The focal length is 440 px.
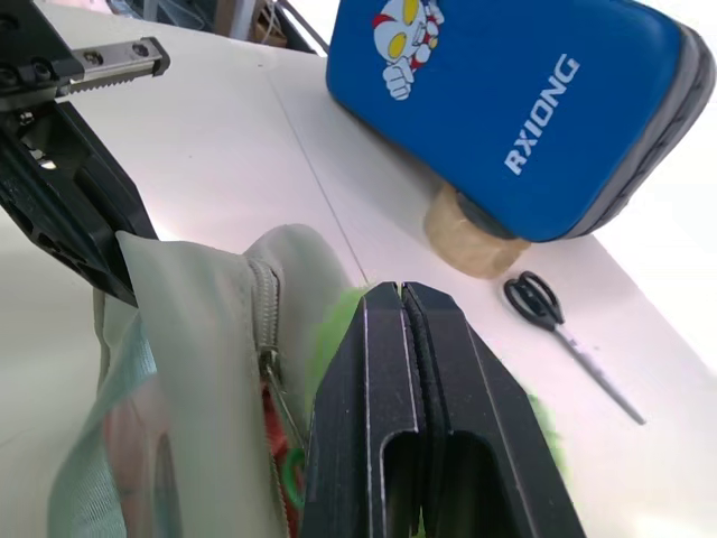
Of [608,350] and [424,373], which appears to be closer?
[424,373]

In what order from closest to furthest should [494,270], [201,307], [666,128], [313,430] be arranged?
[313,430] → [201,307] → [666,128] → [494,270]

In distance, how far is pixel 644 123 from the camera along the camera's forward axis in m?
0.317

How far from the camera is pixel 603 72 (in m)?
0.326

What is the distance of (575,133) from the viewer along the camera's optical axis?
34.7cm

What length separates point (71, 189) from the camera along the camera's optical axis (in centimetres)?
13.9

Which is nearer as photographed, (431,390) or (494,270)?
(431,390)

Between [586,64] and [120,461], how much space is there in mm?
382

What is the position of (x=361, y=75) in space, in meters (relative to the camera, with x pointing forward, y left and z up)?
(0.497, -0.009, 0.216)

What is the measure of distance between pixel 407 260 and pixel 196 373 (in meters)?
0.329

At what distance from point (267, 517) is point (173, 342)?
0.048 m

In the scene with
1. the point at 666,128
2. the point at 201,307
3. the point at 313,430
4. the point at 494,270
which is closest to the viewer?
the point at 313,430

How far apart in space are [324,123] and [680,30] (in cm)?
33.8

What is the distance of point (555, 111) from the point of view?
0.354 meters

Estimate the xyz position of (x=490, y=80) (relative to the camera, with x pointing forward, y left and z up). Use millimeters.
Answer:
(387, -120, 165)

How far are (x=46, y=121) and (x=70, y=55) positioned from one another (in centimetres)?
2.3

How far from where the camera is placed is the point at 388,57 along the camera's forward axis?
0.464 m

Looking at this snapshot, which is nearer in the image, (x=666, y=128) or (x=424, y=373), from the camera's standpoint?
(x=424, y=373)

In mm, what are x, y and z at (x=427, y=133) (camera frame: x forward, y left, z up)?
(445, -74, 134)

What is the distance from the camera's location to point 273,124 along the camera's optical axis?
47.9 cm

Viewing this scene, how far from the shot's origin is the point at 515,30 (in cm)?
36.4

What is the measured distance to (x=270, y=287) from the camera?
14.0cm

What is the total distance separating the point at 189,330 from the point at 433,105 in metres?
0.385
